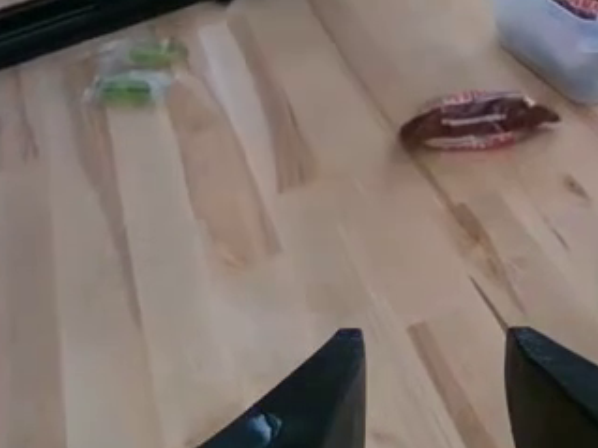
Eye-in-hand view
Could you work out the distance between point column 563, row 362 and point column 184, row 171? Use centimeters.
37.6 cm

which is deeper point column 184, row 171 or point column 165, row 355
point column 184, row 171

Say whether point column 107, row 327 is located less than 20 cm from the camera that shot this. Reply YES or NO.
NO

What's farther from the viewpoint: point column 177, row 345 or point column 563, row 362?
point column 177, row 345

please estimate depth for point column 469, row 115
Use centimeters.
37.2 cm

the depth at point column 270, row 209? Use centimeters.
39.2 cm

